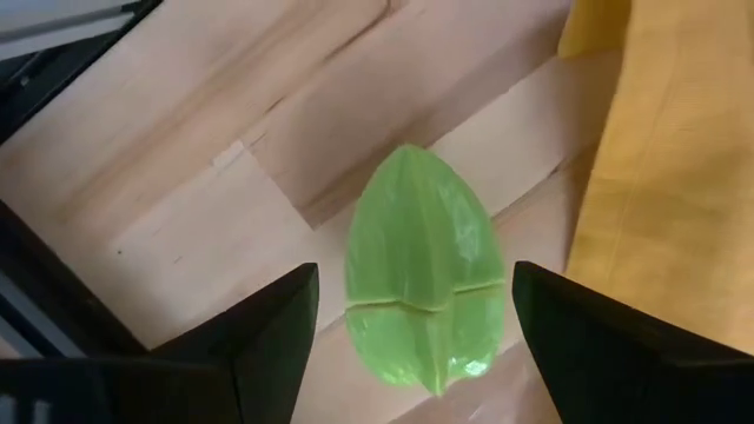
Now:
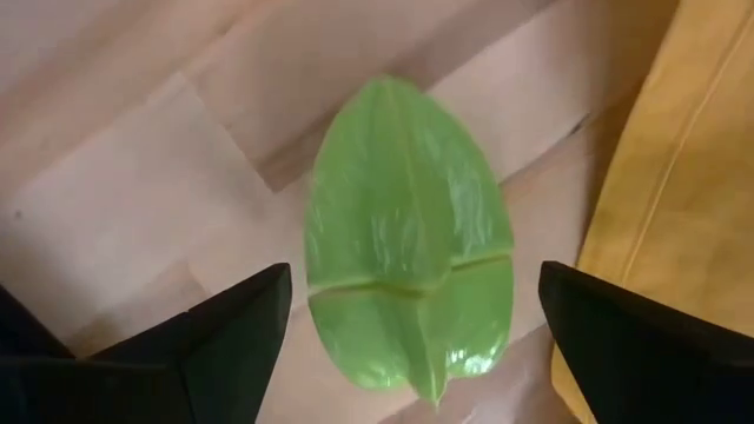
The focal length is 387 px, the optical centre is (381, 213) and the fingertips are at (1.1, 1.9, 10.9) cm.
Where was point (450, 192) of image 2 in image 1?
[456, 234]
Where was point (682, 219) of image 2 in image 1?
[642, 242]
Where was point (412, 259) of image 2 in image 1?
[425, 285]
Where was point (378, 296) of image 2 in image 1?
[399, 312]
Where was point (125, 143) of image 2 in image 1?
[198, 195]
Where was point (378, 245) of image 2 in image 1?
[400, 274]
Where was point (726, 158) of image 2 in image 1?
[671, 195]
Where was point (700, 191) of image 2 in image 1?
[654, 221]
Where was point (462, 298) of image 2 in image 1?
[462, 316]
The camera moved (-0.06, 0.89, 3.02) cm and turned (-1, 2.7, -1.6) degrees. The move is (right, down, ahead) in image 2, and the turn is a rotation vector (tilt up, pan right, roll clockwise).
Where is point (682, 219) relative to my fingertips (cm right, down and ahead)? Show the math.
In image 1: (642, 242)
Lens distortion: small
Without the rotation = (642, 242) rotated by (1, -2.7, 1.6) degrees = (615, 241)
Shift in x = 615 - 682 = -67 px
Pixels from centre = 615 - 381 = 234 px
Depth = (focal length * move right - pixels from centre * move ahead) / shift = (387 * (-0.06) - 234 * 3.02) / (-67) = (-23.22 - 706.68) / (-67) = -729.9 / (-67) = 10.9 cm
Right of the camera = (x - centre x) * depth / focal length = (682 - 381) * 10.9 / 387 = 8.5 cm
Down from the camera = (y - centre y) * depth / focal length = (219 - 213) * 10.9 / 387 = 0.2 cm
Offset = (right, down, depth) - fingertips = (8.5, 0.2, 10.9) - (1.1, 1.9, 10.9) = (7.4, -1.7, 0.0) cm
Between the fingers? no
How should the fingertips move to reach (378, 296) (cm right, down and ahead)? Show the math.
In image 1: (399, 312)
Lens distortion: small
Without the rotation = (399, 312) rotated by (1, -2.7, 1.6) degrees = (378, 305)
Shift in y = 305 - 296 = 9 px, too small to triangulate
Depth ~ 9.3 cm
Right of the camera = (x - centre x) * depth / focal length = (378 - 381) * 9.3 / 387 = -0.1 cm
Down from the camera = (y - centre y) * depth / focal length = (296 - 213) * 9.3 / 387 = 2.0 cm
Offset = (right, down, depth) - fingertips = (-0.1, 2.0, 9.3) - (1.1, 1.9, 10.9) = (-1.2, 0.1, -1.6) cm
Between the fingers? yes
